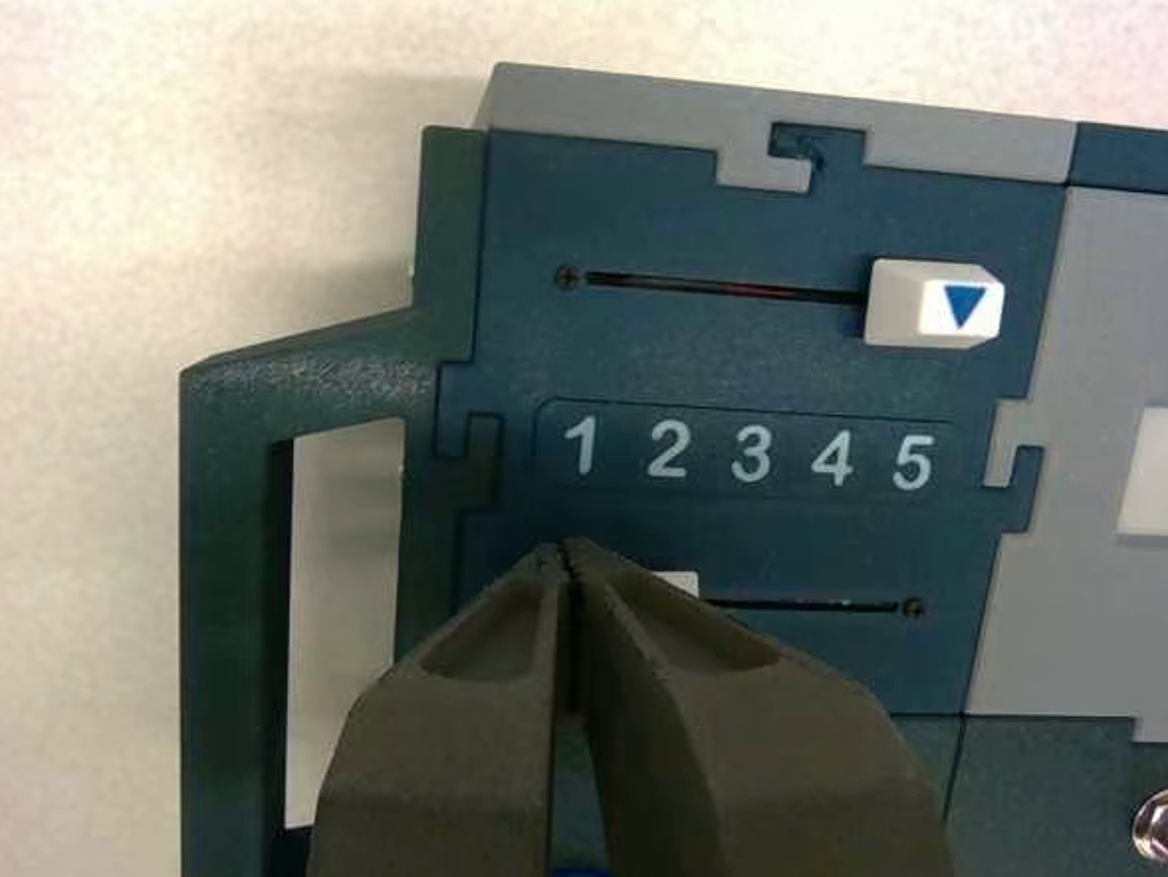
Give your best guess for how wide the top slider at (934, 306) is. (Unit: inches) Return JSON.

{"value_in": 0.5}

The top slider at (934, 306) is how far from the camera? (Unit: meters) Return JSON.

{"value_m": 0.132}

